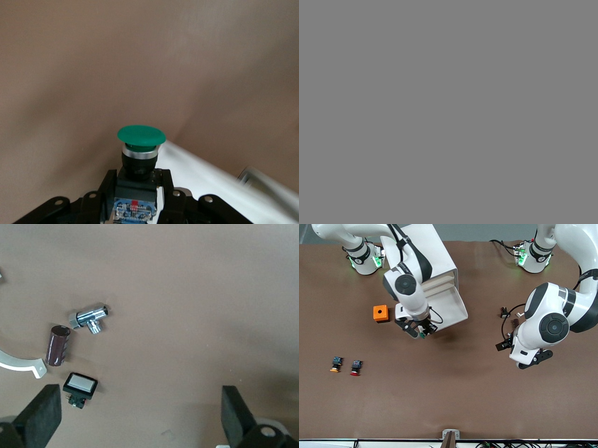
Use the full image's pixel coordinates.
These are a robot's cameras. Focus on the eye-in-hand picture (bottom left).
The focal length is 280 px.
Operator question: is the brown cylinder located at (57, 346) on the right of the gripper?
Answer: no
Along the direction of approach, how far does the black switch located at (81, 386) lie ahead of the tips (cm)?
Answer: 28.0 centimetres
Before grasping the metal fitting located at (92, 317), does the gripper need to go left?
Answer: yes
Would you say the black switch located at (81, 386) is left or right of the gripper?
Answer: left
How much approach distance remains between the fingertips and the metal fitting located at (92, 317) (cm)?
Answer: 25.0 centimetres
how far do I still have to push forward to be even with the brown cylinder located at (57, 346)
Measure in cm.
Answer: 26.1 centimetres
